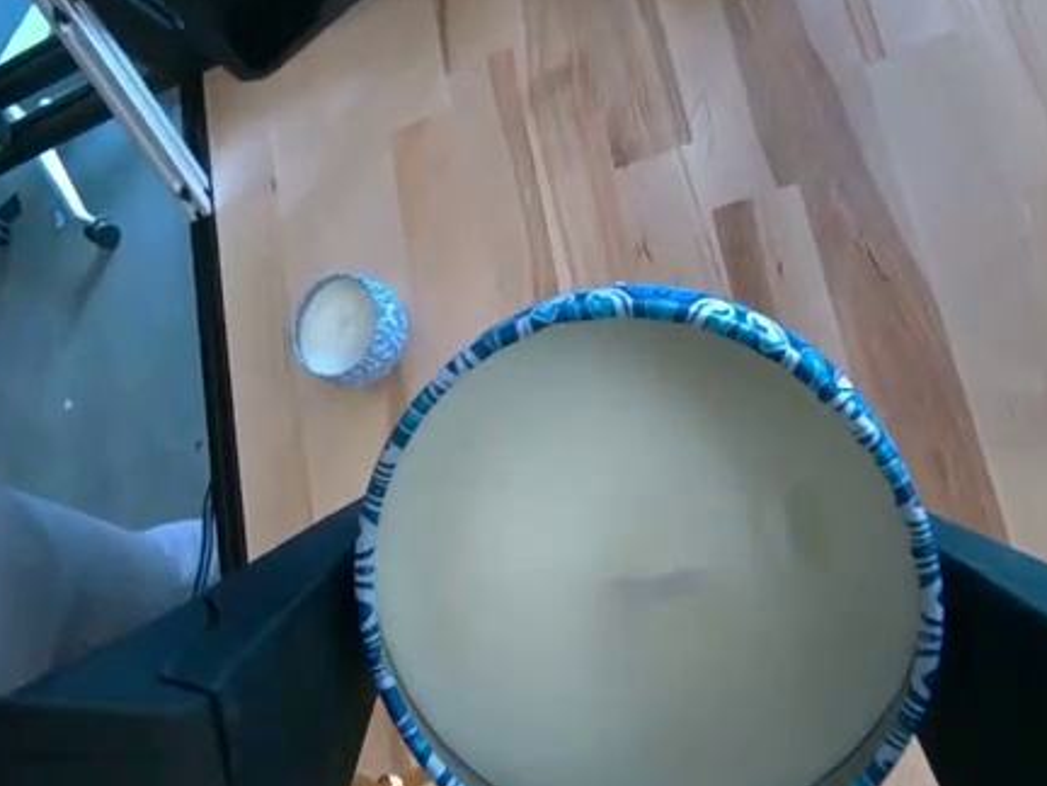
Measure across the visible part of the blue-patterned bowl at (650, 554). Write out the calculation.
Real size ≈ 6.0 cm
Edge pixels: (357, 554), (936, 554)
Size in the image = 936 − 357 = 579 px
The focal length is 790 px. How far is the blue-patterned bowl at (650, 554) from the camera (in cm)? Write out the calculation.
Distance = focal length × real size / size in the image = 790 × 6.0 / 579 = 8.2 cm
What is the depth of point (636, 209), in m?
0.421
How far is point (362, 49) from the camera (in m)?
0.506
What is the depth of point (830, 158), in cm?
38.7
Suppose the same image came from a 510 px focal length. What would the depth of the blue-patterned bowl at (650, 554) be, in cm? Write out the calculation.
Distance = focal length × real size / size in the image = 510 × 6.0 / 579 = 5.3 cm
